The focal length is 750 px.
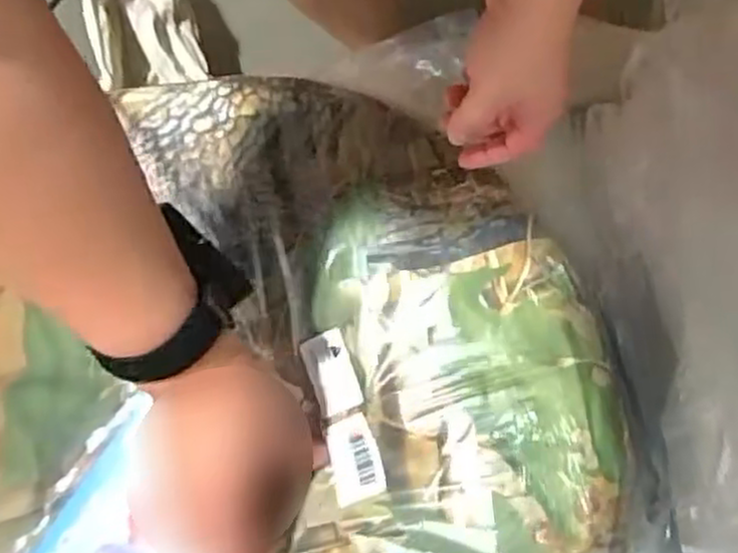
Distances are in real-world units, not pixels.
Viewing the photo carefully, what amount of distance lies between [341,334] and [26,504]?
208 mm

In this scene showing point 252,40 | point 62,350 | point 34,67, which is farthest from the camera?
point 252,40

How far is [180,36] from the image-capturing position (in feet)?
2.938

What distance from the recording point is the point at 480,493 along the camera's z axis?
17.39 inches

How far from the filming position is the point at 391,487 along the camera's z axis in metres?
0.459

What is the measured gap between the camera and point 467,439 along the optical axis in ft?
1.483

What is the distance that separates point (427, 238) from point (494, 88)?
135 millimetres

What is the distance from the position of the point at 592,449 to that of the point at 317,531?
171 mm

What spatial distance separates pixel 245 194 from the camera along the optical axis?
0.531 meters

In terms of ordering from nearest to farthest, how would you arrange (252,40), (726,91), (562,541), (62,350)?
(726,91) → (562,541) → (62,350) → (252,40)

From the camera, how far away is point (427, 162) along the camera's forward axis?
509mm

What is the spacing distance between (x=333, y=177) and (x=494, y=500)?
232mm

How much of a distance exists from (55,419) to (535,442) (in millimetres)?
297

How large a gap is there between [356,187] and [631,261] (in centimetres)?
18.9

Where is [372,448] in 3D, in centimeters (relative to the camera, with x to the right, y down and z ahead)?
(0.4, 10.3, 47.1)

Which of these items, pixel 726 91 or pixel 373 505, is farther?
pixel 373 505

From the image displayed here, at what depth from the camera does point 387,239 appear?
49.5cm

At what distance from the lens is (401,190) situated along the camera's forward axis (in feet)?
1.659

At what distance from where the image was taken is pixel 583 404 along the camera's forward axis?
445 mm

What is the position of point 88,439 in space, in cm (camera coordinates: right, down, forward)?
(-16.9, 9.9, 51.1)

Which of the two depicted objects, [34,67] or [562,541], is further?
[562,541]

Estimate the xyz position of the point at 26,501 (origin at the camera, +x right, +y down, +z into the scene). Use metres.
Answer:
(-0.199, 0.132, 0.501)

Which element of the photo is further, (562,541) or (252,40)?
(252,40)
